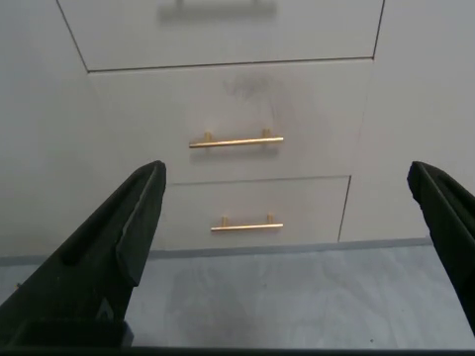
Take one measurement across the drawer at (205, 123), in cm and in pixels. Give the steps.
Actual span ~ 38.8 cm
Edges: (111, 128), (361, 117)
Span in the image = sqrt((361 - 111)**2 + (128 - 117)**2) = 250 px
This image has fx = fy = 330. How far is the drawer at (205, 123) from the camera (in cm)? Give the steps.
Depth = focal length * actual span / span in the image = 330 * 38.8 / 250 = 51.2 cm
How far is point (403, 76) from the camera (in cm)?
45.6
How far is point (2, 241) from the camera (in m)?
0.735
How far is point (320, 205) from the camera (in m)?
0.659
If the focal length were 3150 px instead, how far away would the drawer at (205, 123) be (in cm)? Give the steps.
Depth = focal length * actual span / span in the image = 3150 * 38.8 / 250 = 488.9 cm
